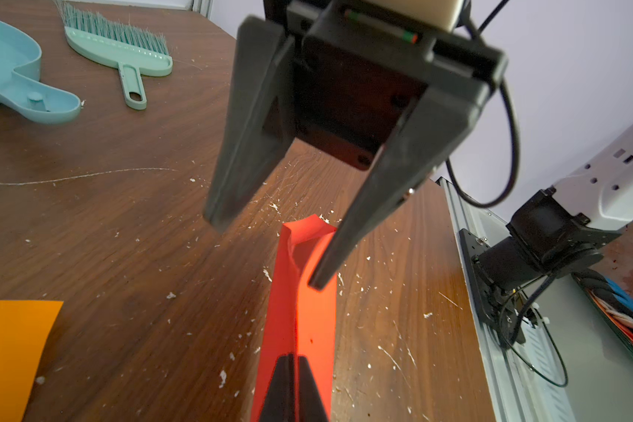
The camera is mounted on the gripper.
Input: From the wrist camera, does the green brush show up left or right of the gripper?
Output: For the green brush, it's left.
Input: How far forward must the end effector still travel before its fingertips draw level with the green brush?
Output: 32.7 cm more.
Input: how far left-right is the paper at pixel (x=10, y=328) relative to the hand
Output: 14.8 cm to the left, roughly.
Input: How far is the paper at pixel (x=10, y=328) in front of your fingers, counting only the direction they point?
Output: Something like 3.1 cm.
